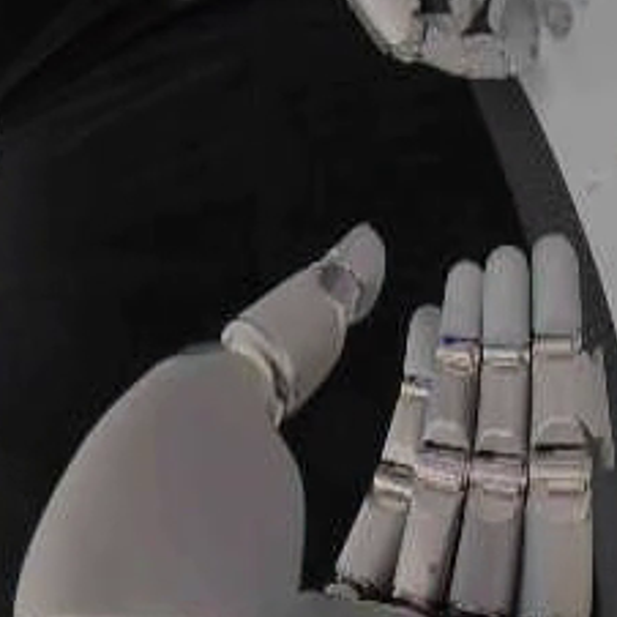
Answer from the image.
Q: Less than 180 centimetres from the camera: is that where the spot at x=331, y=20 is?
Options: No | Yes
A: Yes
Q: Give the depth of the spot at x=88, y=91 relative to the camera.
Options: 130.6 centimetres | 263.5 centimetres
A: 130.6 centimetres
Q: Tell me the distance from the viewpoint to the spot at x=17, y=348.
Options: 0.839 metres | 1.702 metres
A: 0.839 metres
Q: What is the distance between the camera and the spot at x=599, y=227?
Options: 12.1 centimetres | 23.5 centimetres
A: 23.5 centimetres
